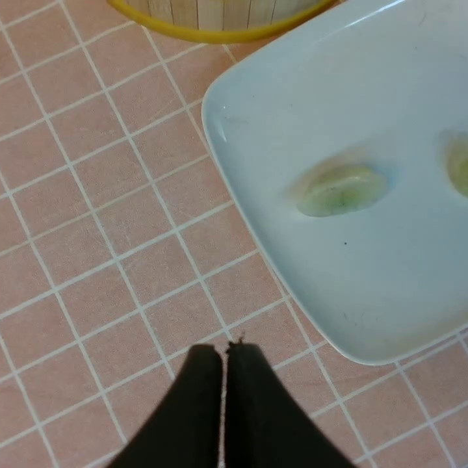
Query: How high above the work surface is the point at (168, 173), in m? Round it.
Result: 0.00m
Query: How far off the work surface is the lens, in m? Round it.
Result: 0.42m
